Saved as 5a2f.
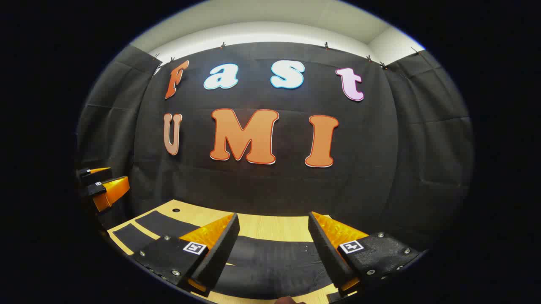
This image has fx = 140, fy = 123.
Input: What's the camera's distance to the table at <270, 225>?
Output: about 65.3 centimeters
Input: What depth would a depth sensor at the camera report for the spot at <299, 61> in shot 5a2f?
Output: about 61.6 centimeters
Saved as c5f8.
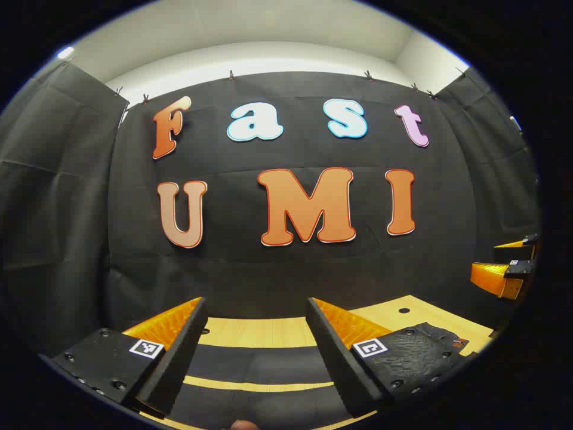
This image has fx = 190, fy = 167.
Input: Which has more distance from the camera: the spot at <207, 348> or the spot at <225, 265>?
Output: the spot at <225, 265>
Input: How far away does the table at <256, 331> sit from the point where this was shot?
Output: about 66.8 centimeters
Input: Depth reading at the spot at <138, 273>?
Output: about 74.3 centimeters
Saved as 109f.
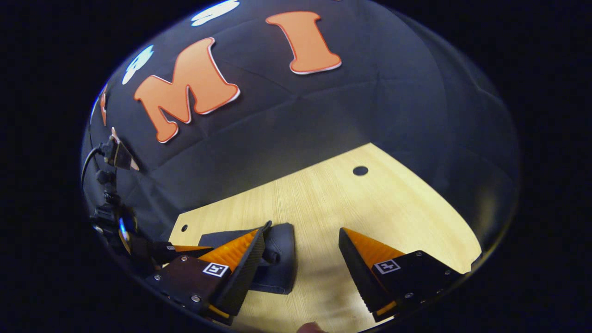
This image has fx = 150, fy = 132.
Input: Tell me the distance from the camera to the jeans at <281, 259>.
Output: about 27.9 centimeters
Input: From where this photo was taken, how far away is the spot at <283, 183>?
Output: about 57.8 centimeters
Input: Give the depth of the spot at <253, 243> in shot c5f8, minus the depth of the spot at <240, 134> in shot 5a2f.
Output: 11.4 centimeters
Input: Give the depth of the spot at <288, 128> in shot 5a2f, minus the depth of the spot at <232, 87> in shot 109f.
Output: 34.8 centimeters
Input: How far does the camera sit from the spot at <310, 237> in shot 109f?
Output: about 33.4 centimeters
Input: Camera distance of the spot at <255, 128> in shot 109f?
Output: about 43.7 centimeters
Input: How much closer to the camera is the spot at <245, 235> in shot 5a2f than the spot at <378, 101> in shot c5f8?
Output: 24.0 centimeters
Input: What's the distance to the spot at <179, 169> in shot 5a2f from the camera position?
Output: about 74.7 centimeters
